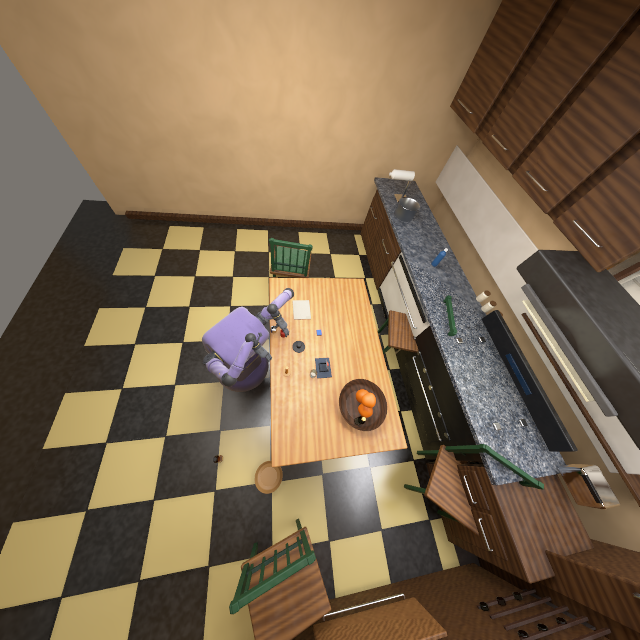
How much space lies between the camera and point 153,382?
2480 mm

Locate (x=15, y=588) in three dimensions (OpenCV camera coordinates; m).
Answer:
(-2.199, 1.939, 1.676)

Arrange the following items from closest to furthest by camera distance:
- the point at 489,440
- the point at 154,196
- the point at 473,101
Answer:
1. the point at 489,440
2. the point at 473,101
3. the point at 154,196

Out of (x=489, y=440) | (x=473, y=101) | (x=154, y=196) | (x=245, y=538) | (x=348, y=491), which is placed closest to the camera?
(x=489, y=440)

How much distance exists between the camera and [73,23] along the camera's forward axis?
6.641 ft

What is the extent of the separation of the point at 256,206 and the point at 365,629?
460.1 centimetres

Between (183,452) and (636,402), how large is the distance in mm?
3226

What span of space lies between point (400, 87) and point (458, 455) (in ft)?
12.81

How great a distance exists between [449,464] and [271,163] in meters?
4.04

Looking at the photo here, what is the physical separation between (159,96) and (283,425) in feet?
11.73

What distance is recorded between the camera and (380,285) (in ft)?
11.49

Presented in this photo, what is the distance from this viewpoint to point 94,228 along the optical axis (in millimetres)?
3363

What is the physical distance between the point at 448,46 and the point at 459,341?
3045 millimetres

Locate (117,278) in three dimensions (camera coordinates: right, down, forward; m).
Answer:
(-2.634, -0.540, 3.019)

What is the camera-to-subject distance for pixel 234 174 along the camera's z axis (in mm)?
3250

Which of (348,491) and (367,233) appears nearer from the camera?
(348,491)

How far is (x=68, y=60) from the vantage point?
219.9cm

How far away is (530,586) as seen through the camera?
170.6 cm

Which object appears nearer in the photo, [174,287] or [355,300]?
[355,300]

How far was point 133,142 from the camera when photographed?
2804mm

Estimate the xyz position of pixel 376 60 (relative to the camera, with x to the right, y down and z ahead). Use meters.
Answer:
(0.592, -2.721, 2.433)

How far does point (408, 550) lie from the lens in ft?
6.95
